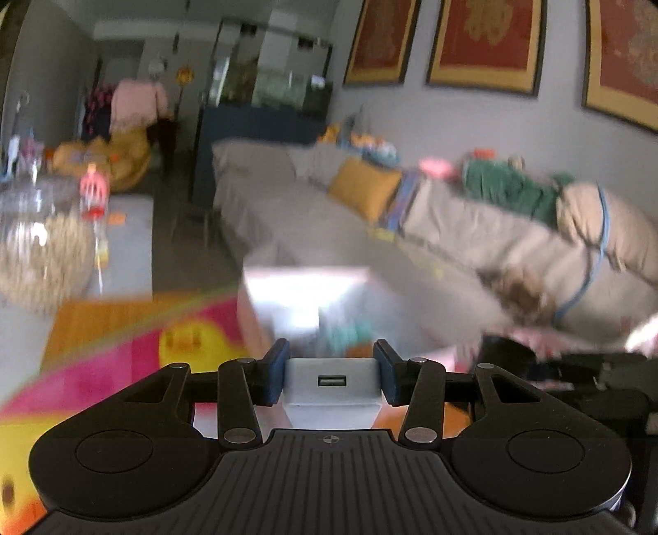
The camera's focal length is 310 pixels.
The nearer to the camera, of the surface at (380, 237) and the surface at (201, 283), is the surface at (380, 237).
Along the camera's viewing axis, the surface at (532, 311) is 67.5 cm out.
The distance between the camera and the surface at (242, 402) comes out to 7.4 cm.
Between the surface at (293, 435) and the surface at (502, 110), the one lying at greater depth is the surface at (502, 110).
In this image, the depth of the surface at (520, 152) is roughly 104.4 cm.
